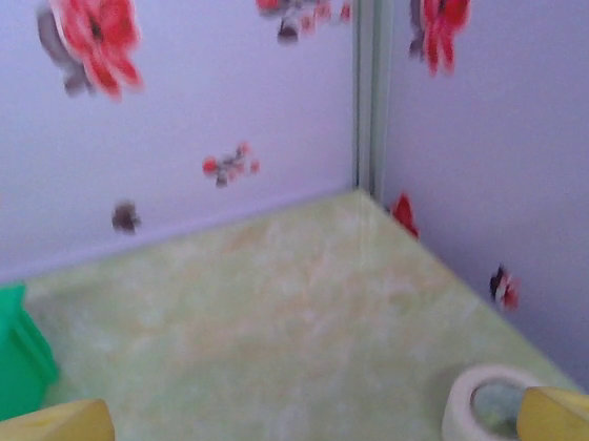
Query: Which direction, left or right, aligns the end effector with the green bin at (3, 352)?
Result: Left!
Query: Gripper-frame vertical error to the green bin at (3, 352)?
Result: Down 10.3 centimeters.
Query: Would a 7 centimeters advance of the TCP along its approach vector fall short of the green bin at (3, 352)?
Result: Yes.
